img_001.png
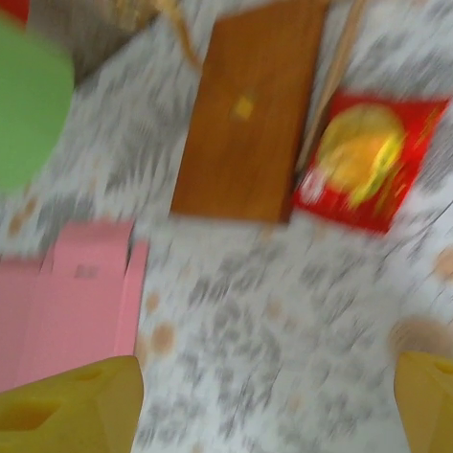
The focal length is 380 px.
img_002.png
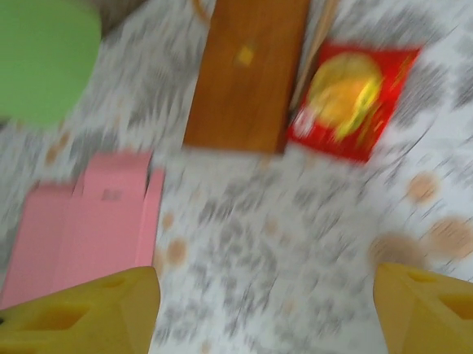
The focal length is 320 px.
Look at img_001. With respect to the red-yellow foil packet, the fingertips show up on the left side of the frame.
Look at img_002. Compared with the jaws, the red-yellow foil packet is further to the right in the image.
